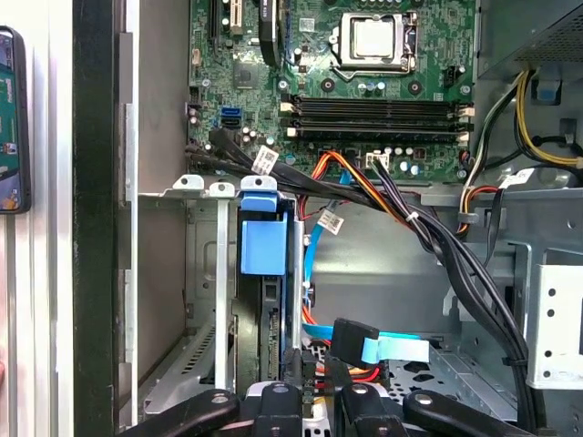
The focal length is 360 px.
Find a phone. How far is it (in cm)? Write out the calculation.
Pixel: (15, 161)
Endpoints: (15, 31), (15, 213)
Apparent span = 213 - 31 = 182 px
Physical span ≈ 16.1 cm
Depth = focal length · physical span / apparent span = 360 · 16.1 / 182 = 31.8 cm
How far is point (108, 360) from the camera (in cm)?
16.1
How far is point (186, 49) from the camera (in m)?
0.304
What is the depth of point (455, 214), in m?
0.318
